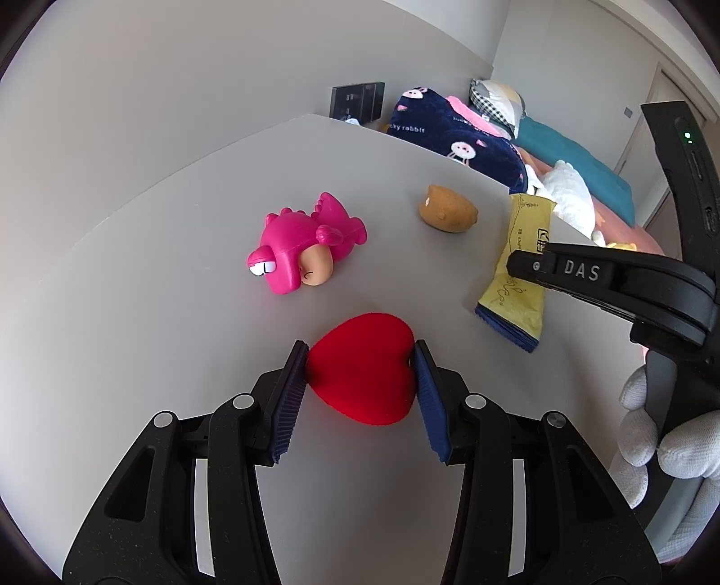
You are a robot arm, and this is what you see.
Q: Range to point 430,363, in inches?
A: Point 430,363 sits about 4 in away.
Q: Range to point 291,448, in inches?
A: Point 291,448 sits about 4 in away.
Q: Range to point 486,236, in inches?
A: Point 486,236 sits about 8 in away.
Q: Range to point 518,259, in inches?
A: Point 518,259 sits about 6 in away.
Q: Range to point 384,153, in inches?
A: Point 384,153 sits about 11 in away.
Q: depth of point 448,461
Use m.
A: Estimated at 0.07 m.
